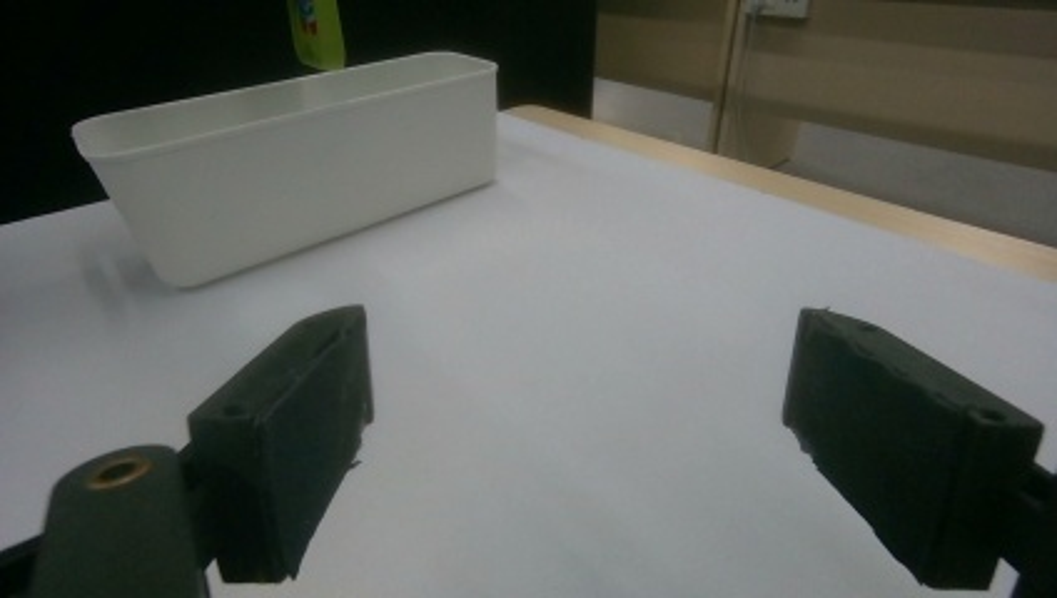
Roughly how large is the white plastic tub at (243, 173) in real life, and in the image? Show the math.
True span ≈ 25.6 cm
Opposite edges: (117, 206), (494, 134)
Span in the image = √((494 - 117)² + (206 - 134)²) = 384 px
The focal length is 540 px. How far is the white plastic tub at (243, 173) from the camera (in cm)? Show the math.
Distance from the camera = focal length · true span / span in the image = 540 · 25.6 / 384 = 36.0 cm
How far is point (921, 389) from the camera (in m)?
0.071
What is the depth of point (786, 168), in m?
2.201
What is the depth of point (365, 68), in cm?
44.4
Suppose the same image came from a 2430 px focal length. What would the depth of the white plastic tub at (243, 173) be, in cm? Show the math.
Distance from the camera = focal length · true span / span in the image = 2430 · 25.6 / 384 = 162.0 cm
